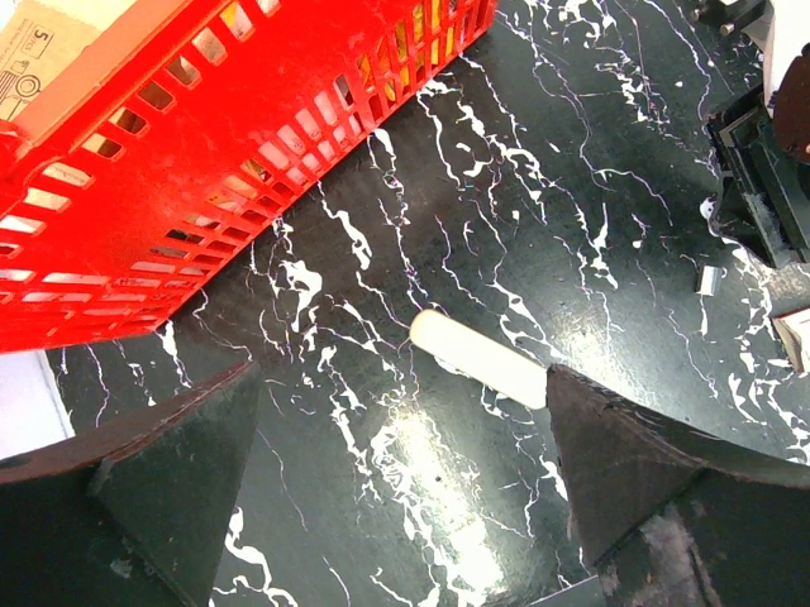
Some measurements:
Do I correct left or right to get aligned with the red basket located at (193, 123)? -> Left, judging by the image.
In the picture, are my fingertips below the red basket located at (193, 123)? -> Yes.
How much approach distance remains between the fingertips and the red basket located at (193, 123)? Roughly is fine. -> The red basket located at (193, 123) is 0.14 m ahead.
